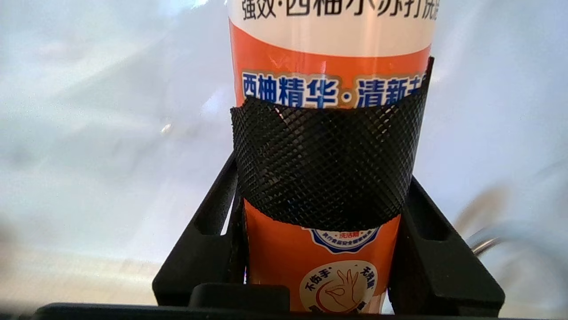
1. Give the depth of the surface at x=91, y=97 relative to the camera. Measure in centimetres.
33.6 cm
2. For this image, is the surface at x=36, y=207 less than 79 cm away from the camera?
Yes
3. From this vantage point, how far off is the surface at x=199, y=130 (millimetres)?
357 mm
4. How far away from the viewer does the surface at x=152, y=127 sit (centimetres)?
35.5 cm
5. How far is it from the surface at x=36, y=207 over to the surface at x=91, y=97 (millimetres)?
218 mm
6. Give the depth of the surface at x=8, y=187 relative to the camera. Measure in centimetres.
40.2 cm
